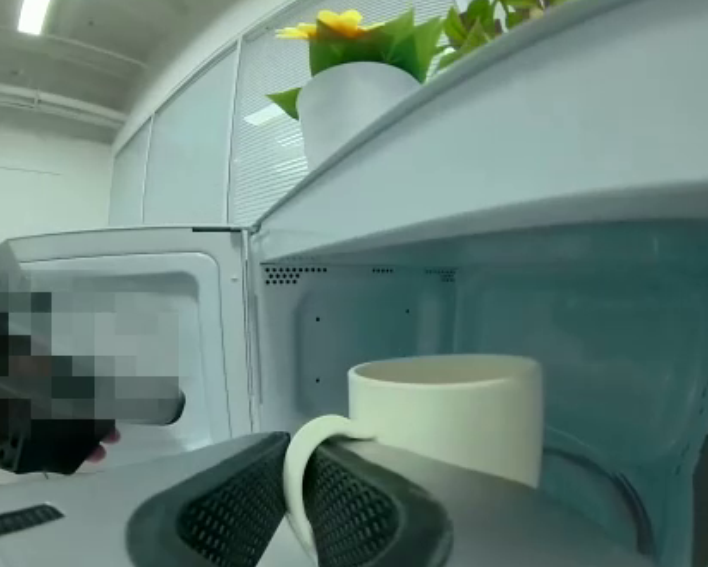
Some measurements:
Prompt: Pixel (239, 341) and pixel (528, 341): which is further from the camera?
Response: Pixel (528, 341)

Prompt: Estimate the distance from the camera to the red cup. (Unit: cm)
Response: This image doesn't seem to have a red cup in it.

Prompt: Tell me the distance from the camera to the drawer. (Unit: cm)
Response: I can't spot any drawer.

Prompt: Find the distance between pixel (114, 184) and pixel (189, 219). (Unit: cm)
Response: About 185.5 centimeters

